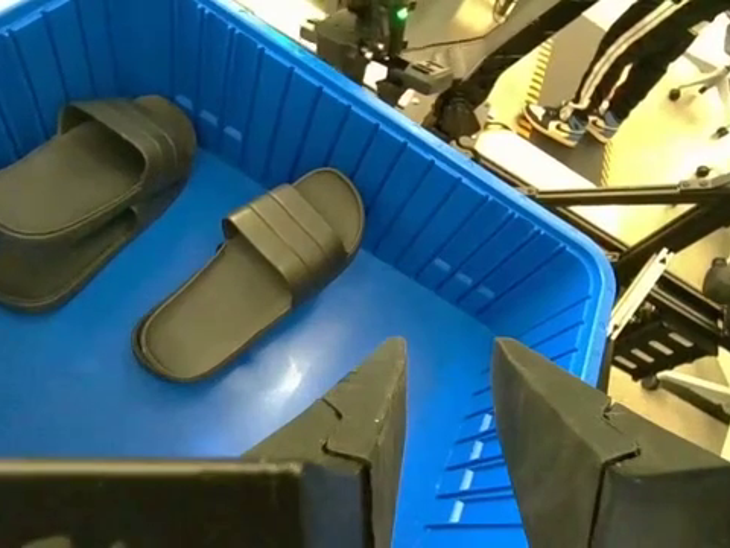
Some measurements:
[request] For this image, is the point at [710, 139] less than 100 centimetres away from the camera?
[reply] no
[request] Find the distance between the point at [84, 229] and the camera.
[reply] Close to 45.0 centimetres.
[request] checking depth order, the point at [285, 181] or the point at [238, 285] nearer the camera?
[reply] Going with the point at [238, 285].
